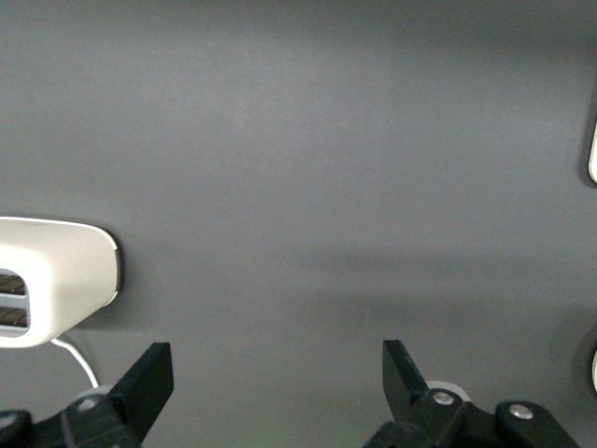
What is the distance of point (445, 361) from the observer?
1.951ft

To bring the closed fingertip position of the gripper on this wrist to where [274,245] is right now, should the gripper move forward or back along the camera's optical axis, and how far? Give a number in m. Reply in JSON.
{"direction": "forward", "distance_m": 0.406}

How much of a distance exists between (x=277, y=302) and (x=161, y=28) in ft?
1.465

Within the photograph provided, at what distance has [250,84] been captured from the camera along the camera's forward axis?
1.729 feet

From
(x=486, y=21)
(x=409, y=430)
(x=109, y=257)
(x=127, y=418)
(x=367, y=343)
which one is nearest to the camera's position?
(x=409, y=430)

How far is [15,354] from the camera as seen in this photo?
24.60 inches

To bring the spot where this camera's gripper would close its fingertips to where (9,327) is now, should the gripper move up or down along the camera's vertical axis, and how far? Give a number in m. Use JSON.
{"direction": "down", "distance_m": 0.060}

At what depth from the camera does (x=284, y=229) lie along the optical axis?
1.854 ft

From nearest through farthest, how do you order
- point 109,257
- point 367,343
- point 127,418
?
point 127,418 < point 109,257 < point 367,343

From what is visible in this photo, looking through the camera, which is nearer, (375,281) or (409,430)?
(409,430)

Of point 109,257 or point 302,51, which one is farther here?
point 109,257

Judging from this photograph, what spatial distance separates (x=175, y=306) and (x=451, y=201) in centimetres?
47.1

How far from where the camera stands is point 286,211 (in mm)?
560

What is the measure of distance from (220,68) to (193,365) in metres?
0.481

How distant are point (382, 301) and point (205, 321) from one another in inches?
11.54

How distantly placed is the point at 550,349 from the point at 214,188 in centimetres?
60.0

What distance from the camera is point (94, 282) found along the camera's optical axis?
51.3 centimetres

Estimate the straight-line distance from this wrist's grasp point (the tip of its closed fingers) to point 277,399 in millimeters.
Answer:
513

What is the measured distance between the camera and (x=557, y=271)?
0.559 metres

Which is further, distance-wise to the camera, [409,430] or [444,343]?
[444,343]

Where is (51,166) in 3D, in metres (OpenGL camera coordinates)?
(-0.392, 0.096, -0.562)

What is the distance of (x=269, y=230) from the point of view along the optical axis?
1.858 feet

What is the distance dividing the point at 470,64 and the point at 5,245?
0.654 m

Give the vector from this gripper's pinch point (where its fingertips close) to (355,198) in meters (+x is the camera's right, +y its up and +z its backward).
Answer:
(0.093, 0.107, -0.387)

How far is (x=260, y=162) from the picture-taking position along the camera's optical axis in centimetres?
54.7

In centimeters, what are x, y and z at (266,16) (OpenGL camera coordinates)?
(-5.0, 30.0, -50.9)

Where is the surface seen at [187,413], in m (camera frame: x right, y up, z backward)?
(-0.202, -0.329, -0.635)
